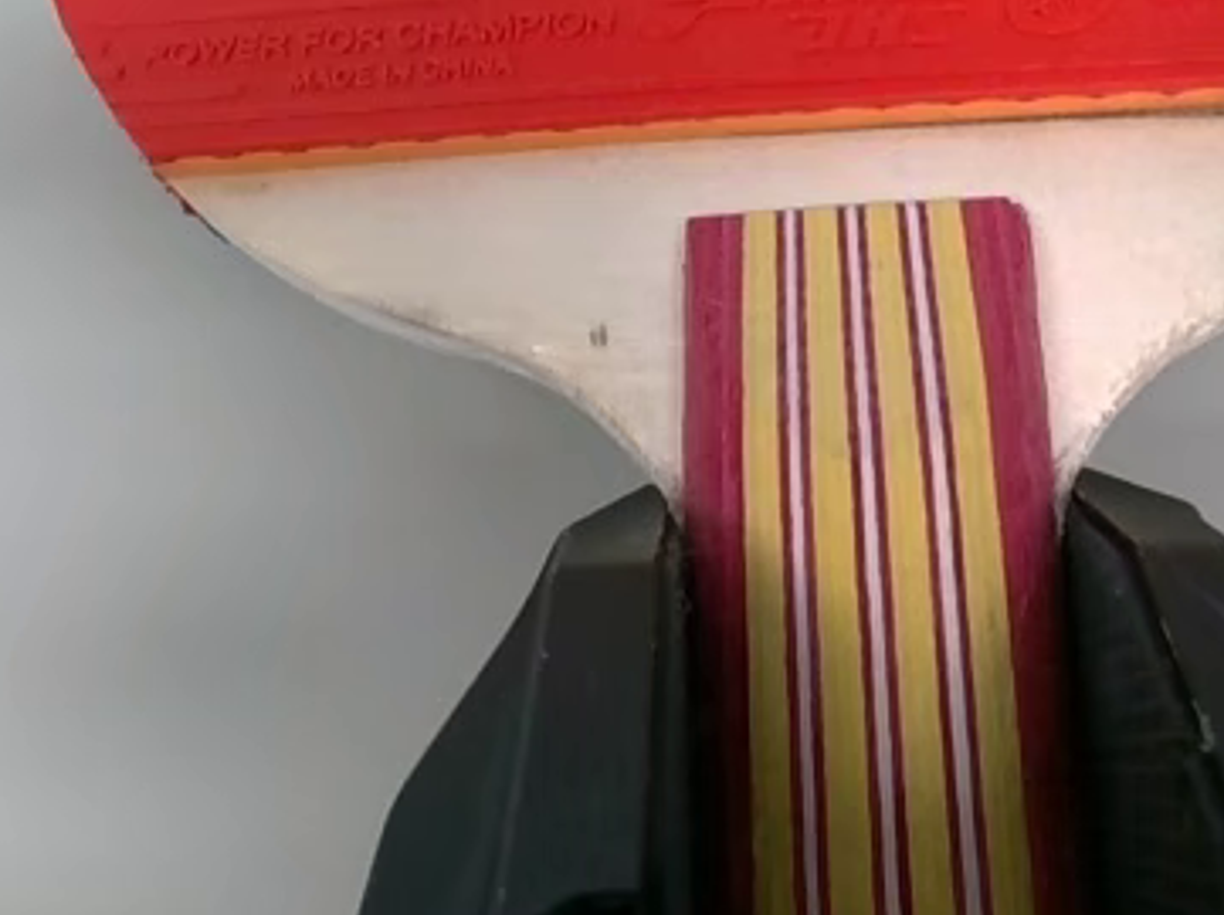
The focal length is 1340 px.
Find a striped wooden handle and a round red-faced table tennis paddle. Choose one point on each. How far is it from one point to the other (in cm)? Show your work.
Striped wooden handle: pixel (866, 482), depth ≈ 8.5 cm
Round red-faced table tennis paddle: pixel (812, 25), depth ≈ 10.2 cm
Difference in the image plane ≈ 3.4 cm
Depth difference = 10.2 - 8.5 = 1.7 cm
Straight-line distance = √(difference in the image plane² + depth difference²) = √(3.4² + 1.7²) = 3.8 cm
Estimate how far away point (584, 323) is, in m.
0.10
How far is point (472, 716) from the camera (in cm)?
6.8
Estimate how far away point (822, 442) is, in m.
0.09
